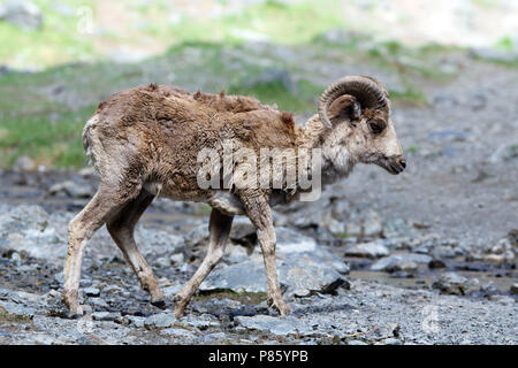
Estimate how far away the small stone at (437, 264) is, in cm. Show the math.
Edges: (428, 264), (445, 264)
Physical size ≈ 27.5 cm
Apparent size = 445 - 428 = 17 px
Focal length ≈ 810 px
Depth = focal length * physical size / apparent size = 810 * 27.5 / 17 = 1310.3 cm
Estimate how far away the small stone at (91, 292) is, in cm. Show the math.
Edges: (82, 292), (100, 292)
Physical size ≈ 21.7 cm
Apparent size = 100 - 82 = 18 px
Depth = focal length * physical size / apparent size = 810 * 21.7 / 18 = 976.5 cm
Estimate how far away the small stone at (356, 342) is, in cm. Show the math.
Edges: (347, 343), (368, 343)
Physical size ≈ 20.5 cm
Apparent size = 368 - 347 = 21 px
Depth = focal length * physical size / apparent size = 810 * 20.5 / 21 = 790.7 cm
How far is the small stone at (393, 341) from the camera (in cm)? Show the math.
Edges: (383, 342), (402, 342)
Physical size ≈ 18.7 cm
Apparent size = 402 - 383 = 19 px
Depth = focal length * physical size / apparent size = 810 * 18.7 / 19 = 797.2 cm
